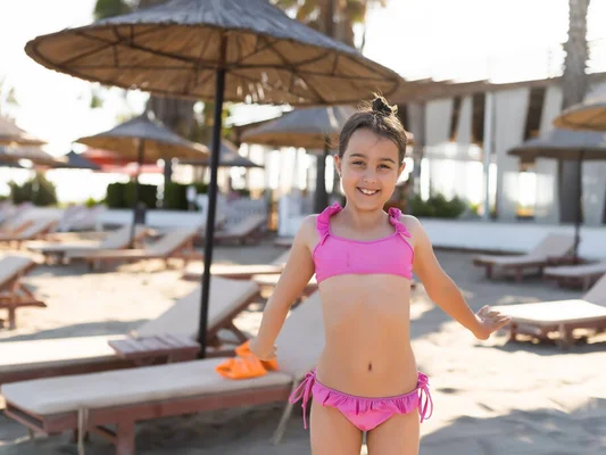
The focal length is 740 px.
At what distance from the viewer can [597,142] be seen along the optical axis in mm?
11739

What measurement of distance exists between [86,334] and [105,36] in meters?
3.27

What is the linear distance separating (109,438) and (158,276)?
8212 mm

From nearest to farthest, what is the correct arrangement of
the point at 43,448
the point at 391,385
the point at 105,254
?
the point at 391,385
the point at 43,448
the point at 105,254

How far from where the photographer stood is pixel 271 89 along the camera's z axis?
5897mm

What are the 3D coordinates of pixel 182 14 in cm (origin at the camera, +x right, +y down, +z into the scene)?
(-67, -119, 413)

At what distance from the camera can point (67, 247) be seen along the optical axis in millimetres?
12720

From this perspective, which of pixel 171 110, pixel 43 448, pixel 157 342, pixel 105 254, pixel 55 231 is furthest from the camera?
pixel 171 110

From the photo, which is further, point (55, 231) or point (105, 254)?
point (55, 231)

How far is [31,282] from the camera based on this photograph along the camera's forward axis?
10.7 meters

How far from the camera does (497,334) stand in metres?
7.50

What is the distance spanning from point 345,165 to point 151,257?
1069 cm

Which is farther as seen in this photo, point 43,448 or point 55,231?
point 55,231

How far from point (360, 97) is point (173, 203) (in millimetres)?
20635

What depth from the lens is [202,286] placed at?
5.11 meters

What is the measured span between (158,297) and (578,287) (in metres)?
6.37

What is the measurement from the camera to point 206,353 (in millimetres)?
5324

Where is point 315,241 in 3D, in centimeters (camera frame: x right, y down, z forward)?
(4, 4, 210)

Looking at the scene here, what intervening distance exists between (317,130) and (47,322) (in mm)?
5356

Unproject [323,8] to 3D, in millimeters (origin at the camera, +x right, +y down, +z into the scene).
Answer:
(562, -6006, 20180)

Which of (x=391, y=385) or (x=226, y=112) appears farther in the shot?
(x=226, y=112)

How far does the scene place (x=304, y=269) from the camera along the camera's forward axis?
2.14 meters

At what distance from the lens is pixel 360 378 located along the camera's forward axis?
2067 millimetres
